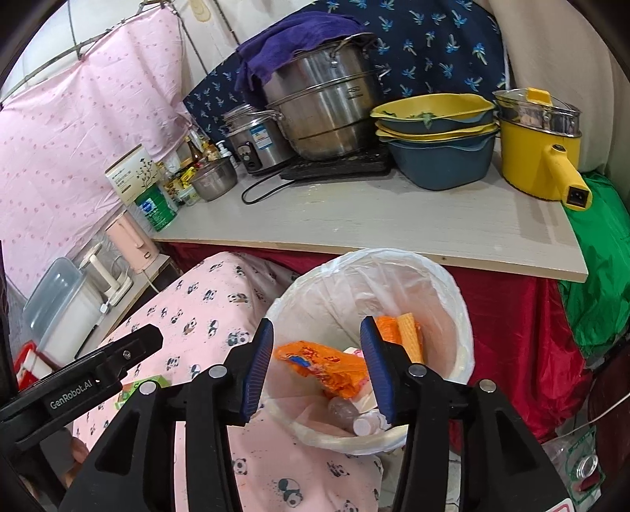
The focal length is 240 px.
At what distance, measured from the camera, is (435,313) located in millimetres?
293

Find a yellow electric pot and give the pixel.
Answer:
[540, 154]

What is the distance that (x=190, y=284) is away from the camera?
1.655 ft

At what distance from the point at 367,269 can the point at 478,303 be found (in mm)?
249

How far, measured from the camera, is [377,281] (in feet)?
1.143

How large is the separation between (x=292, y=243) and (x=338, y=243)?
0.088 metres

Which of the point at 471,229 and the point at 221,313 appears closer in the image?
the point at 471,229

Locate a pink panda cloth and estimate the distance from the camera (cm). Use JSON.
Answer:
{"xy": [205, 315], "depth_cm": 40.2}

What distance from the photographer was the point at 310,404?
11.54 inches

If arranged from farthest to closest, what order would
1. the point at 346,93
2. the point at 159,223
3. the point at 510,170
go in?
the point at 159,223
the point at 346,93
the point at 510,170

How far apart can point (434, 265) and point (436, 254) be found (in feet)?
0.080

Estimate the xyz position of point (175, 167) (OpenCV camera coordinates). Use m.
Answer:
(-0.778, -0.537, 1.101)

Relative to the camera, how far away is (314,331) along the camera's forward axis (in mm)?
386

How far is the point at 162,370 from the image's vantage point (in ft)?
1.123

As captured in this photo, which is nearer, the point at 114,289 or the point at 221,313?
the point at 221,313

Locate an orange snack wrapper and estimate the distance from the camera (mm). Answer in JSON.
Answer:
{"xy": [326, 366], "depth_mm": 265}

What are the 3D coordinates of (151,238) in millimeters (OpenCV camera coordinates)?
(-732, -116, 897)

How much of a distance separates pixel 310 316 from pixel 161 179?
100.5cm

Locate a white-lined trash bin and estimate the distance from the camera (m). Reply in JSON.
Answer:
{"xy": [445, 284], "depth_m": 0.249}

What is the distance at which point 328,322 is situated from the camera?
0.399m

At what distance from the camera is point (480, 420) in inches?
1.97

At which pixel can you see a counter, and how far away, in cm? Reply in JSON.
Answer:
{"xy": [393, 224], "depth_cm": 35.4}
